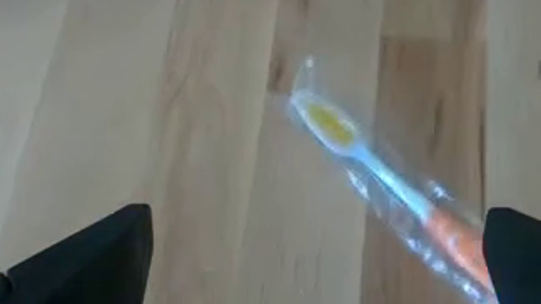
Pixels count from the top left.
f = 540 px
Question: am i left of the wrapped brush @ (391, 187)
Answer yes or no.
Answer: Yes.

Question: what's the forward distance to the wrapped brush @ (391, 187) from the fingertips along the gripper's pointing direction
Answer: 88 millimeters.

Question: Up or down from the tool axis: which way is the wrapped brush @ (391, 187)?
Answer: Down.

